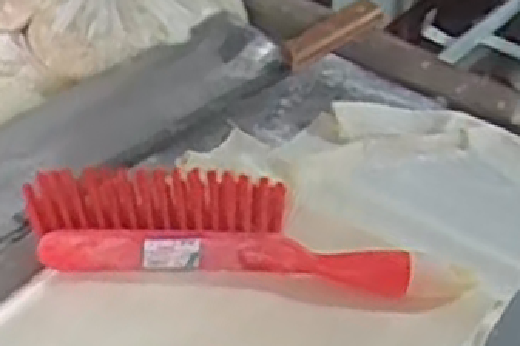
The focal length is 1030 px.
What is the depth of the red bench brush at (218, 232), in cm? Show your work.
Edges: (29, 225), (409, 254)
Actual size across the view ~ 27.6 cm
Size in the image = sqrt((409 - 29)**2 + (254 - 225)**2) = 381 px
Distance from the camera = focal length * actual size / size in the image = 1030 * 27.6 / 381 = 74.6 cm
